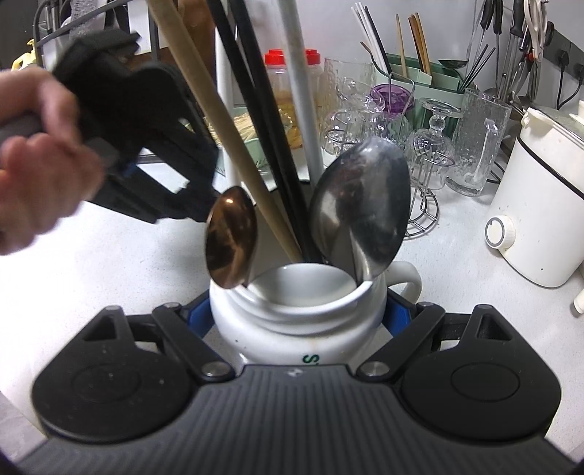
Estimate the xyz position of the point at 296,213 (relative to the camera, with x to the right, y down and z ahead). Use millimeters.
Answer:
(0, -4, 91)

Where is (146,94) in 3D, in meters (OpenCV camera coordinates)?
(-0.091, -0.079, 0.132)

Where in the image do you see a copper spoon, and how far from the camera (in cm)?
(231, 238), 7.6 cm

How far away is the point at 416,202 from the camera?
0.337 m

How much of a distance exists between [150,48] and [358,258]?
41.3cm

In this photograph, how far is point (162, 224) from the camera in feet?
0.976

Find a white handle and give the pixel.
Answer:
(299, 91)

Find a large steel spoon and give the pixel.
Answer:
(361, 208)

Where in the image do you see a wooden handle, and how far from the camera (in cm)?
(219, 121), 7.5 cm

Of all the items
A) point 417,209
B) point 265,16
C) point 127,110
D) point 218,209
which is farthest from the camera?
point 265,16

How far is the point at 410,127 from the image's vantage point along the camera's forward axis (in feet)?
0.987

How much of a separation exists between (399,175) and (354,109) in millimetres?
255

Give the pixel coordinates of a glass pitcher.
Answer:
(478, 143)

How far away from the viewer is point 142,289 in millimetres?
227

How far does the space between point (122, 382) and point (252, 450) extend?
0.110 feet

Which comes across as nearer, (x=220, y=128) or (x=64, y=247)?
(x=220, y=128)

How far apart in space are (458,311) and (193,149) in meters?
0.264

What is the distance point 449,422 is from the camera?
0.036 m

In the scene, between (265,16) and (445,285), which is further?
(265,16)

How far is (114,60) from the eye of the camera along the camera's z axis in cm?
11.6

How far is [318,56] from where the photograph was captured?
37.6cm

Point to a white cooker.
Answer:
[540,205]

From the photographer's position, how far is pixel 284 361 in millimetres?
81
